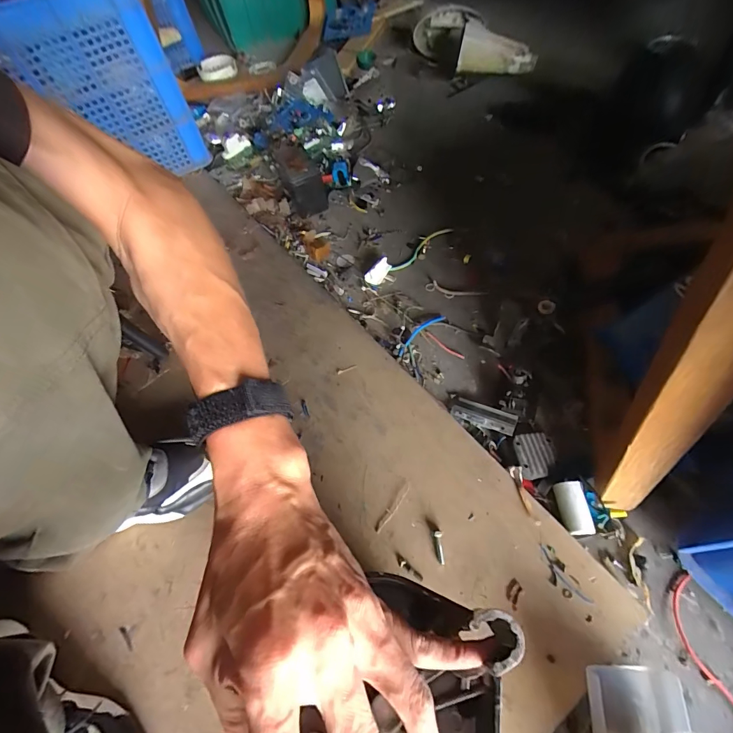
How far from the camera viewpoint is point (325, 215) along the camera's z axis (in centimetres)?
83.6

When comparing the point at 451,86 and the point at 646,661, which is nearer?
the point at 646,661

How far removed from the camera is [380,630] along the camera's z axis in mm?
181

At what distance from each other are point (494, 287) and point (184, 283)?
53.5cm

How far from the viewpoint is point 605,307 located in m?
0.541

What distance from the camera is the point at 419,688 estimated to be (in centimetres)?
17.1

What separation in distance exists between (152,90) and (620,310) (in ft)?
3.262

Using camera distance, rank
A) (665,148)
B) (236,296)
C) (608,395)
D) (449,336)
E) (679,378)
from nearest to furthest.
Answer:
(236,296) → (679,378) → (608,395) → (449,336) → (665,148)

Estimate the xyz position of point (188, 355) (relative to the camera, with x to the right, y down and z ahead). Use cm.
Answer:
(-11.1, -0.7, 23.4)

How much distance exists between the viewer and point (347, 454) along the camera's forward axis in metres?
0.519

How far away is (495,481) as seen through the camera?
1.544 feet

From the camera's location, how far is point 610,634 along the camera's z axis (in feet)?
1.251

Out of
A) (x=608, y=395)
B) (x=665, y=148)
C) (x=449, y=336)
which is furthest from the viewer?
(x=665, y=148)

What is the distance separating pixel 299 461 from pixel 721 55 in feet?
3.461

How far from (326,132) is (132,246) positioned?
825 mm

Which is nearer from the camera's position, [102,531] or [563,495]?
[102,531]

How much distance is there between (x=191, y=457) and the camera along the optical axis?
478 mm

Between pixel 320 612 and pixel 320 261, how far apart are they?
66.2 cm

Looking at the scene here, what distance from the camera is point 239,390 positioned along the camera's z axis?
227 mm

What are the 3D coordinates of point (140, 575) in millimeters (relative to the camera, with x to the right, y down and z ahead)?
(-281, 260, 466)

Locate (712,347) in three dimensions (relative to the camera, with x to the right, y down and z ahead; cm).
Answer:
(25.3, -1.4, 27.5)

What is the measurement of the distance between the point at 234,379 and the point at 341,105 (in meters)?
1.107
